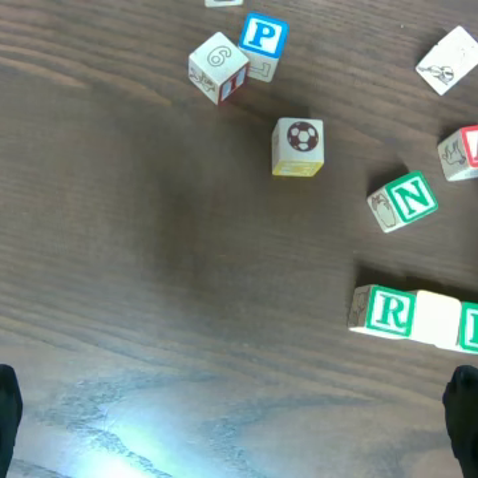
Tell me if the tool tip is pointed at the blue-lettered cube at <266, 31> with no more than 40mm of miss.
no
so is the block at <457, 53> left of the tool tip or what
no
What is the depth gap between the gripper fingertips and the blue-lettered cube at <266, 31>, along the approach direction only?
259mm along the approach axis.
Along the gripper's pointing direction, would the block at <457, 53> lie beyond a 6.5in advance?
yes
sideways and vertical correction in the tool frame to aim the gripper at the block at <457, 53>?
Go 164mm right and 57mm up.
